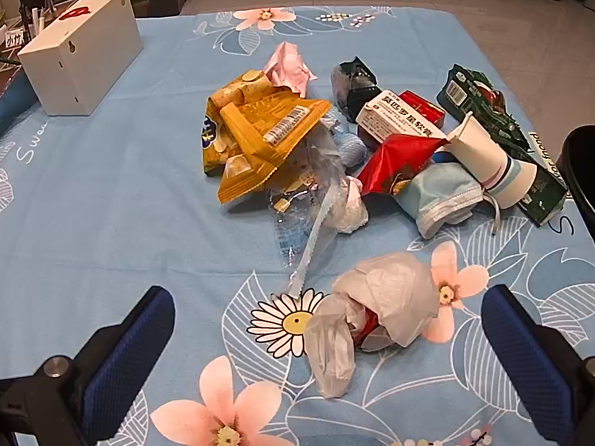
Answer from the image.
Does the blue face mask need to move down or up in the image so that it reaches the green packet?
Up
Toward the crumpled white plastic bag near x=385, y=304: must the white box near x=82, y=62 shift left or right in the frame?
Right
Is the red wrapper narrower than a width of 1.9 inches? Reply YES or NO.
YES
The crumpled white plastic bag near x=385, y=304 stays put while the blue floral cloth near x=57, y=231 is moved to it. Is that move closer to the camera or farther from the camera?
Closer
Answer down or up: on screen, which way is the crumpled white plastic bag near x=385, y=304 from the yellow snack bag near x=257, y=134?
Down
